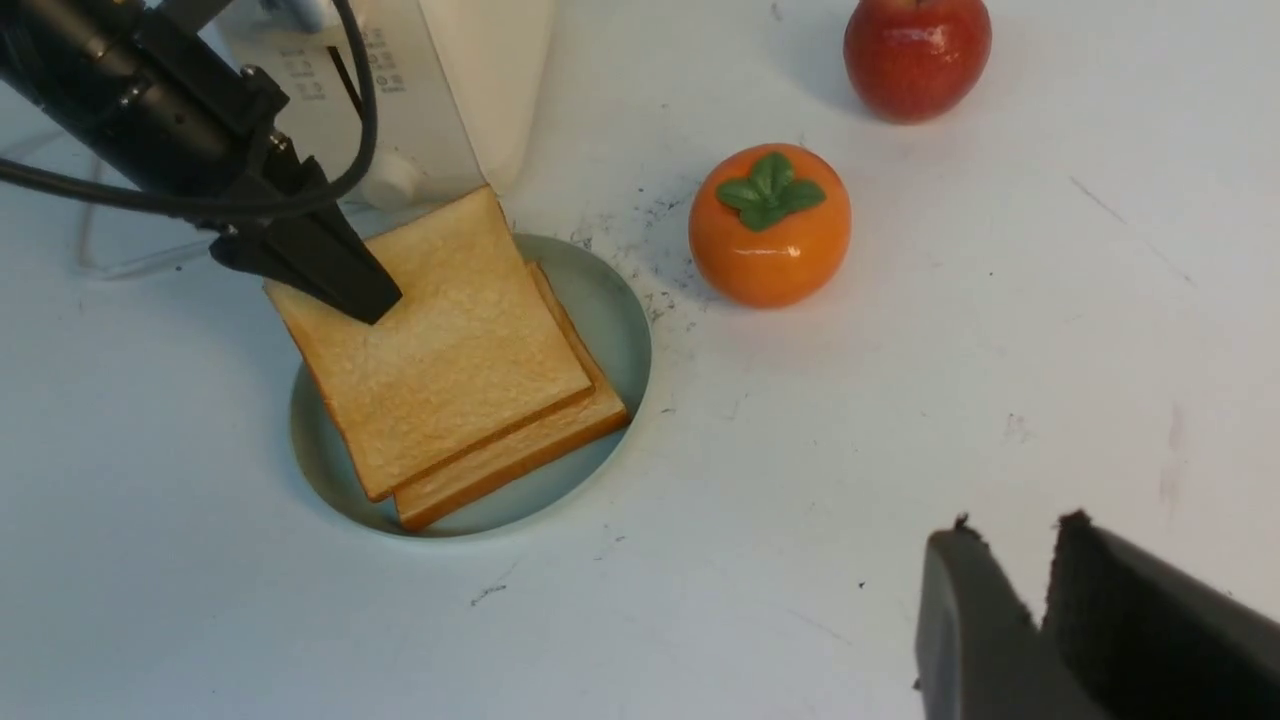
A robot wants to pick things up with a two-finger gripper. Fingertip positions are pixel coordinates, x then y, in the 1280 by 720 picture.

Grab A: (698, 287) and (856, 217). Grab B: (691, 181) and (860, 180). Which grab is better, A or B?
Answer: A

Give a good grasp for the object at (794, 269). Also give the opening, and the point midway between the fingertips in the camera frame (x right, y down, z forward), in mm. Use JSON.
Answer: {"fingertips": [[683, 243], [859, 228]], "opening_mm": 90, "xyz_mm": [57, -72, 466]}

